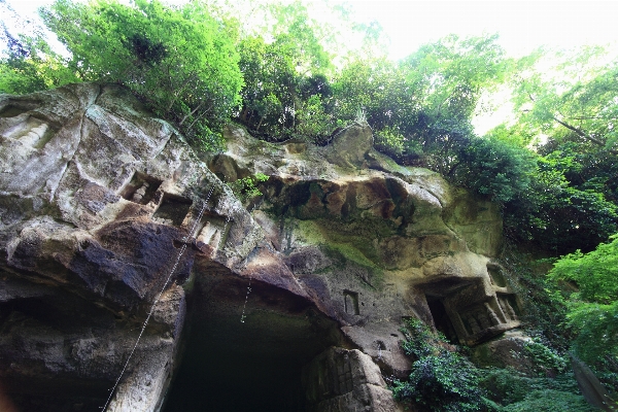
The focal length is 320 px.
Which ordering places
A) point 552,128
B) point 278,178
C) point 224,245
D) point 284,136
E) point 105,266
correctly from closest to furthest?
1. point 105,266
2. point 224,245
3. point 278,178
4. point 284,136
5. point 552,128

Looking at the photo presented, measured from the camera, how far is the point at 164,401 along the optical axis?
25.5 feet

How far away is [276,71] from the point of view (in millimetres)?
13453

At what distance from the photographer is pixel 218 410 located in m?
11.6

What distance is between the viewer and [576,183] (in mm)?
14508

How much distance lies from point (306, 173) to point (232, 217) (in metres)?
3.60

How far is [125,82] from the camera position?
9141 mm

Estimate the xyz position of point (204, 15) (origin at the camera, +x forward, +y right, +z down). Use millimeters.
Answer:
(9125, -2991, -5438)

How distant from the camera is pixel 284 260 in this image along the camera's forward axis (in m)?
9.59

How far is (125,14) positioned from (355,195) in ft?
27.2

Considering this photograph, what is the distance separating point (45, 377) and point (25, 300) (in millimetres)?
1673

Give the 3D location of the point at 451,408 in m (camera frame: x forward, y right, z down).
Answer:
(7.28, 3.26, 4.62)

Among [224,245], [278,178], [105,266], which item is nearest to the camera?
[105,266]

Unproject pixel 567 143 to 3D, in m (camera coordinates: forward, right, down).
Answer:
(15.10, 12.22, -2.95)

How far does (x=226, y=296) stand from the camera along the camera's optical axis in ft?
27.3

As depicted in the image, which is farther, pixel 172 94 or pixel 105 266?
pixel 172 94

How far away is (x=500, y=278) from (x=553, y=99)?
31.2ft

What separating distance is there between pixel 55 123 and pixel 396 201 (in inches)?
388

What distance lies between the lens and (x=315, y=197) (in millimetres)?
10984

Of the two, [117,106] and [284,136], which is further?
[284,136]

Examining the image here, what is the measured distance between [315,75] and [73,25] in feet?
29.2

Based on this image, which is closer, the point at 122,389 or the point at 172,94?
the point at 122,389

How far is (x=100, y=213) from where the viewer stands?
22.2 feet
